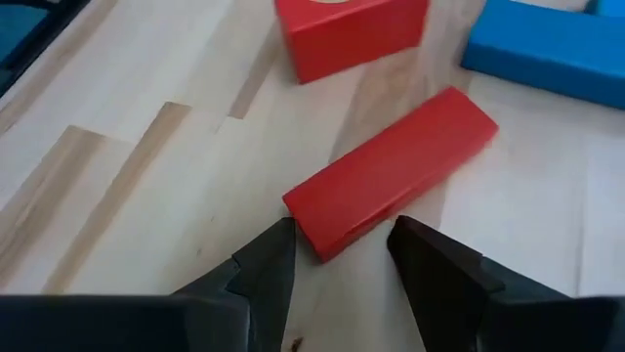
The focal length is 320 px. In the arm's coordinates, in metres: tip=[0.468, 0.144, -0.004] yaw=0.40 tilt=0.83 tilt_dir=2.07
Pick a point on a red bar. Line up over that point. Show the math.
Red bar: pixel (391, 170)
Where the gripper would land: (348, 231)
Error right in the picture ≈ 0.014 m
Error up in the picture ≈ 0.015 m
Picture right, in the arm's axes = (cos(yaw), sin(yaw)) = (cos(0.40), sin(0.40)) = (0.921, 0.389)
Picture up, in the arm's axes = (-sin(yaw), cos(yaw)) = (-0.389, 0.921)
Move = error right × picture right + error up × picture up = 0.014 × (0.921, 0.389) + 0.015 × (-0.389, 0.921) = (0.007, 0.019) m
New position = tip + move = (0.468, 0.144) + (0.007, 0.019) = (0.475, 0.163) m
Length of the move = √(0.007² + 0.019²) = 0.02025 m
Lined up already (within 0.02 m)? 0.02025 ≥ 0.02, so no
